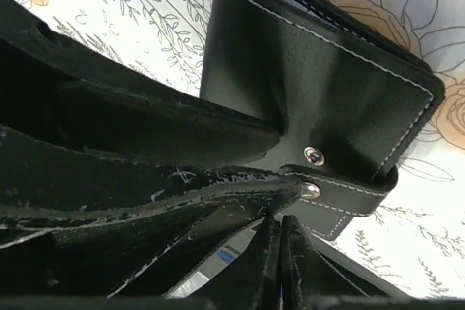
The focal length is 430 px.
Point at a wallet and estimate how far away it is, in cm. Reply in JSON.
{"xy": [305, 70], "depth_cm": 12.9}
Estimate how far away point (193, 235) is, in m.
0.131
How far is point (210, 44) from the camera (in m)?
0.144
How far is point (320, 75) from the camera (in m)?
0.128
